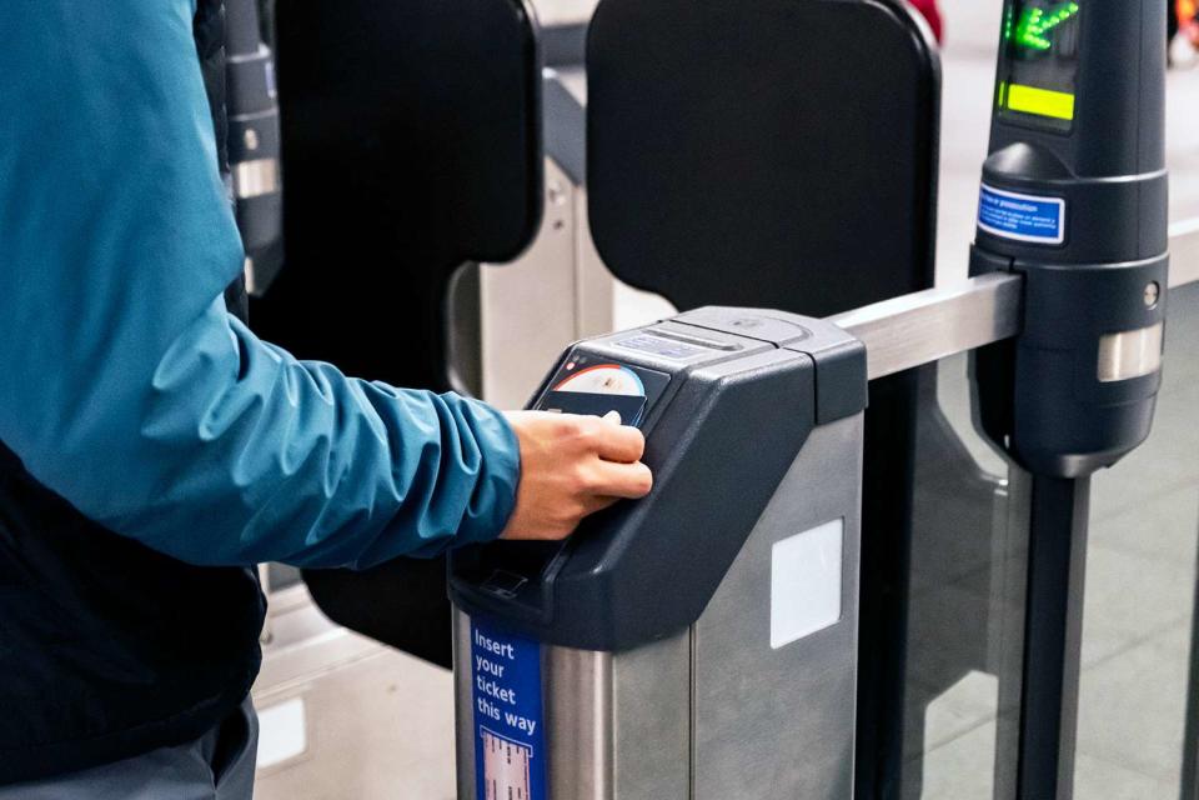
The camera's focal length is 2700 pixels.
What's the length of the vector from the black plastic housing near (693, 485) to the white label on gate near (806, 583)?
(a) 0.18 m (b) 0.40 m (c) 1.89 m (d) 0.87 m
(a) 0.18 m
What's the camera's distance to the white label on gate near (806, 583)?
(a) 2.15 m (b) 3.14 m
(a) 2.15 m
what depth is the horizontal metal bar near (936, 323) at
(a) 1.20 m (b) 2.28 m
(b) 2.28 m
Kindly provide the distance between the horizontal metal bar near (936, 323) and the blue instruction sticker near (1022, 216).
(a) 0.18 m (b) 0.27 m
(a) 0.18 m
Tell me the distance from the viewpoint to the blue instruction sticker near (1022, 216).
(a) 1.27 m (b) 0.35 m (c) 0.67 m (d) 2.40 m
(d) 2.40 m
